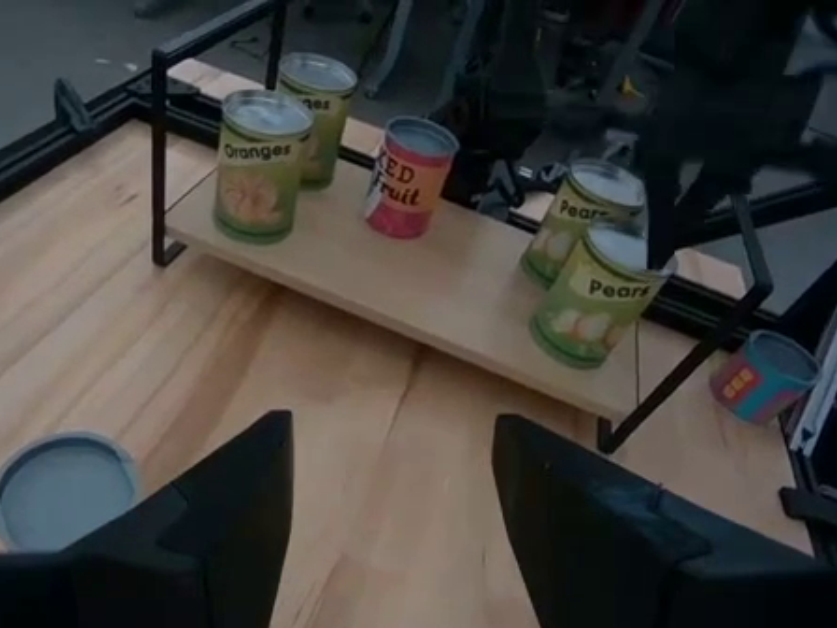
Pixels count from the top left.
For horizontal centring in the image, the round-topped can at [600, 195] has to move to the left.
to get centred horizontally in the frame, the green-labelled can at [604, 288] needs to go left.
